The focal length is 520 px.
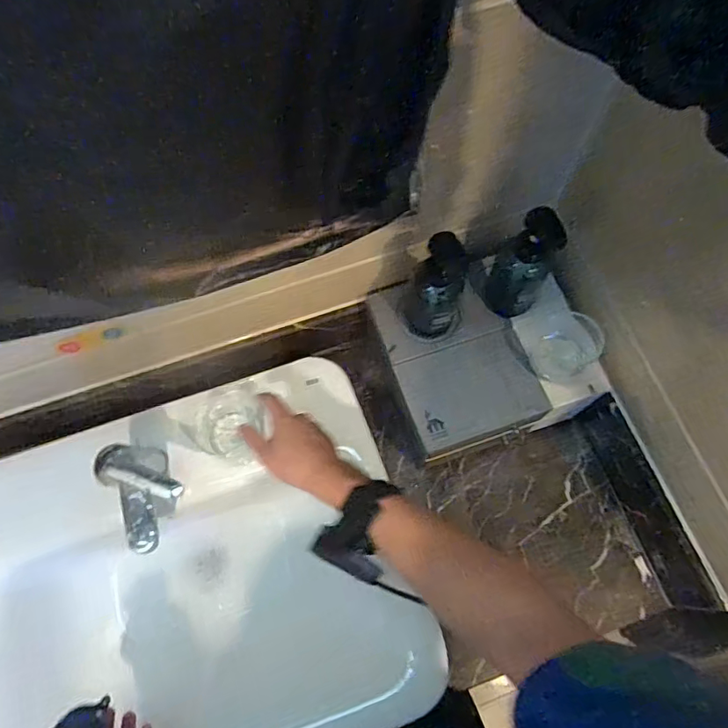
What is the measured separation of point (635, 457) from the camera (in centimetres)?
66.5

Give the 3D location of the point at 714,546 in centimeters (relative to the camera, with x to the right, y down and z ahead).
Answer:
(38.9, 20.2, 57.7)

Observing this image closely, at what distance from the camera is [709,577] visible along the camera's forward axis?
1.958 feet

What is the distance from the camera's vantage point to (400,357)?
67.2 cm

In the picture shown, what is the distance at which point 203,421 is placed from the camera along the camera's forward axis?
675 millimetres

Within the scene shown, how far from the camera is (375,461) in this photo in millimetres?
661

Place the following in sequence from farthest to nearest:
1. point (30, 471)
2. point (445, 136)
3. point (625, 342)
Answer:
point (30, 471) > point (625, 342) > point (445, 136)

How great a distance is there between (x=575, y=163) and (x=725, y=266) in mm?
220

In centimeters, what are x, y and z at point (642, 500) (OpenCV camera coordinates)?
(35.8, 17.6, 66.9)

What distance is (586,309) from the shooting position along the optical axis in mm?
682

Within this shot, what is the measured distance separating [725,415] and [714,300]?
4.54 inches

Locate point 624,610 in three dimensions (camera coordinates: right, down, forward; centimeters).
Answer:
(33.5, 31.7, 66.9)

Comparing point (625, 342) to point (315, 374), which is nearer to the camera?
point (625, 342)

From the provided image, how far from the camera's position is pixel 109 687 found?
2.139 feet

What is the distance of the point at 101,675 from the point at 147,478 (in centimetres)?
31.3

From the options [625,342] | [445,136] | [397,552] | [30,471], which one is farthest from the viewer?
[30,471]

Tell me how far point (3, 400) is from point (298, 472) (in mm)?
464

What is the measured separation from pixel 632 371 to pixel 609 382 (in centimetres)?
4.7

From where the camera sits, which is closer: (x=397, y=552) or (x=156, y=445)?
(x=397, y=552)

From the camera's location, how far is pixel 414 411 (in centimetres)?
64.2

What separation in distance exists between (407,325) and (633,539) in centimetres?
41.5

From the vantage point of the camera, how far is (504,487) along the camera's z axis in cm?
73.4

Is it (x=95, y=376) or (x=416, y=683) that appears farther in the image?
(x=95, y=376)
